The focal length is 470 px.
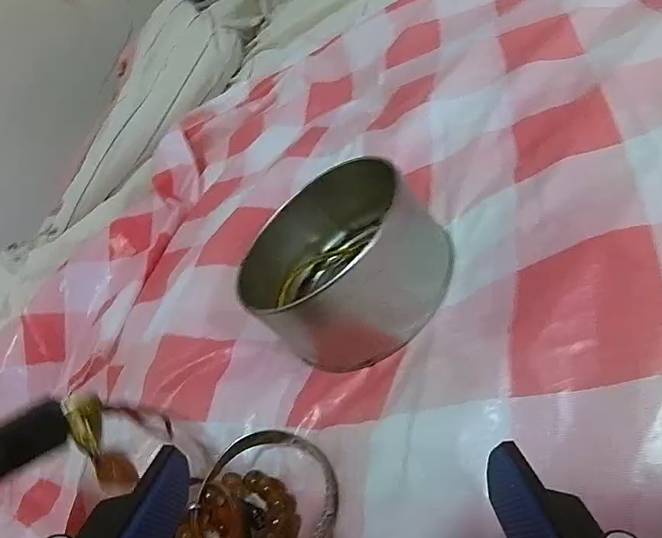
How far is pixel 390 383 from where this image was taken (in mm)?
189

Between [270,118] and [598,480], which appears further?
[270,118]

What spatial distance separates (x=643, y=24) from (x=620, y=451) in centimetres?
24.3

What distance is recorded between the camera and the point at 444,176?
0.260 metres

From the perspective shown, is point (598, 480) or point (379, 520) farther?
point (379, 520)

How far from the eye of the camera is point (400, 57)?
15.79 inches

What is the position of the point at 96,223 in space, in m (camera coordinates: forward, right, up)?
(0.603, -0.327, 0.072)

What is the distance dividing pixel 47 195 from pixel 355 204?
3.101 feet

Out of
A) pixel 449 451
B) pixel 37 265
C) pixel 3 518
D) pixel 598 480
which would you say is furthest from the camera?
pixel 37 265

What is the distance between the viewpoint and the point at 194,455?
0.228 metres

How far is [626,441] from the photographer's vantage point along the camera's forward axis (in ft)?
0.353

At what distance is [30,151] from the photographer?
91.7 centimetres

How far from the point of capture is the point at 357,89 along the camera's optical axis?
431mm

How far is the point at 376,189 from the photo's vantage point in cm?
24.8

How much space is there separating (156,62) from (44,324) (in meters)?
0.510

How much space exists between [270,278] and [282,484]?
11.3 centimetres

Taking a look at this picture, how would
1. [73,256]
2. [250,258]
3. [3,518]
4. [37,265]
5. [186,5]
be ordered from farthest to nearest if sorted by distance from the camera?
[186,5] → [37,265] → [73,256] → [3,518] → [250,258]

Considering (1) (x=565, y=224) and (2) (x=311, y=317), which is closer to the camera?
(1) (x=565, y=224)

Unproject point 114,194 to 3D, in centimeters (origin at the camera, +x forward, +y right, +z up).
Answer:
(68.3, -33.9, 12.6)

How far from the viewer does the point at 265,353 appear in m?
0.259

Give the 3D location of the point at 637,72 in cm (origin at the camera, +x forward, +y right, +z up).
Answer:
(18.5, 15.1, 10.5)

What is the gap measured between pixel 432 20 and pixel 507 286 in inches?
13.40

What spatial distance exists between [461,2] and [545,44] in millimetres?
167
